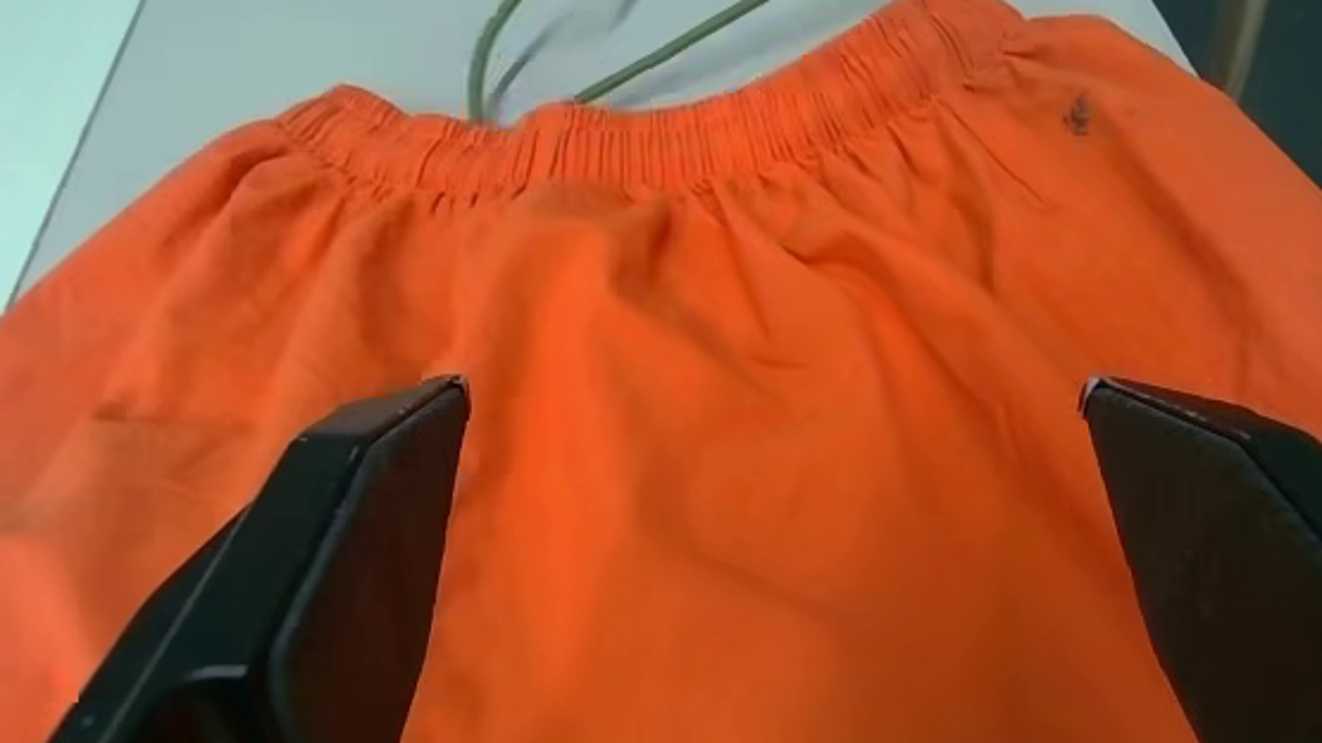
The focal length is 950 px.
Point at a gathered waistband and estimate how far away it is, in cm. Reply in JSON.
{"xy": [923, 44], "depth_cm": 26.9}
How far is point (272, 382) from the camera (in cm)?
23.2
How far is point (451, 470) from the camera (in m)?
0.099
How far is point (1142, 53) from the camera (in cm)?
24.0
